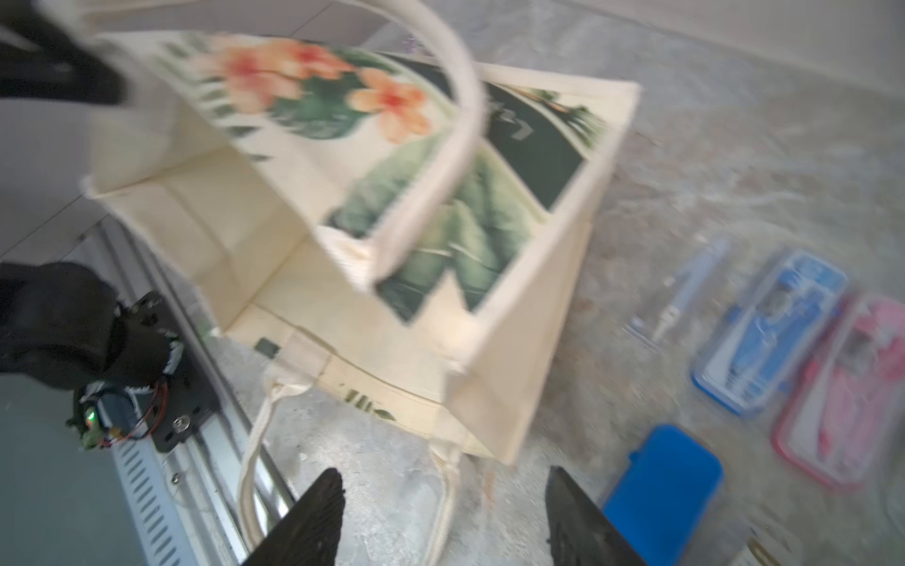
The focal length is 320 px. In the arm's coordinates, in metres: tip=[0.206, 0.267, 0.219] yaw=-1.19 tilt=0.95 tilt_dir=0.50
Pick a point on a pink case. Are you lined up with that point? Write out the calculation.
Pink case: at (812, 441)
Where the gripper would land, going straight down: (481, 472)
Gap right in the picture ≈ 0.250 m
Gap up in the picture ≈ 0.022 m
Picture right, in the arm's axes = (cos(yaw), sin(yaw)) = (cos(-1.19), sin(-1.19)) = (0.372, -0.928)
Picture up, in the arm's axes = (-sin(yaw), cos(yaw)) = (0.928, 0.372)
Move = gap right × picture right + gap up × picture up = 0.250 × (0.372, -0.928) + 0.022 × (0.928, 0.372) = (0.113, -0.224) m
Goal = tip + move = (0.206, 0.267) + (0.113, -0.224) = (0.319, 0.043) m
Length of the move = √(0.113² + (-0.224)²) = 0.251 m
Lined up (within 0.02 m)? 0.251 ≥ 0.02, so no
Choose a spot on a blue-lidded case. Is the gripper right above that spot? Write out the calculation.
Blue-lidded case: at (765, 337)
Where the gripper would land, going straight down: (481, 472)
Gap right in the picture ≈ 0.242 m
Gap up in the picture ≈ 0.095 m
Picture right, in the arm's axes = (cos(yaw), sin(yaw)) = (cos(-1.19), sin(-1.19)) = (0.372, -0.928)
Picture up, in the arm's axes = (-sin(yaw), cos(yaw)) = (0.928, 0.372)
Move = gap right × picture right + gap up × picture up = 0.242 × (0.372, -0.928) + 0.095 × (0.928, 0.372) = (0.178, -0.189) m
Goal = tip + move = (0.206, 0.267) + (0.178, -0.189) = (0.384, 0.078) m
Length of the move = √(0.178² + (-0.189)²) = 0.260 m
Lined up (within 0.02 m)? 0.260 ≥ 0.02, so no
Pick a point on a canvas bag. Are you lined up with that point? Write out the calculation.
Canvas bag: at (268, 150)
Where the gripper would land, going straight down: (481, 472)
Gap right in the picture ≈ -0.071 m
Gap up in the picture ≈ 0.115 m
Picture right, in the arm's axes = (cos(yaw), sin(yaw)) = (cos(-1.19), sin(-1.19)) = (0.372, -0.928)
Picture up, in the arm's axes = (-sin(yaw), cos(yaw)) = (0.928, 0.372)
Move = gap right × picture right + gap up × picture up = -0.071 × (0.372, -0.928) + 0.115 × (0.928, 0.372) = (0.080, 0.109) m
Goal = tip + move = (0.206, 0.267) + (0.080, 0.109) = (0.286, 0.376) m
Length of the move = √(0.080² + 0.109²) = 0.135 m
Lined up (within 0.02 m)? 0.135 ≥ 0.02, so no
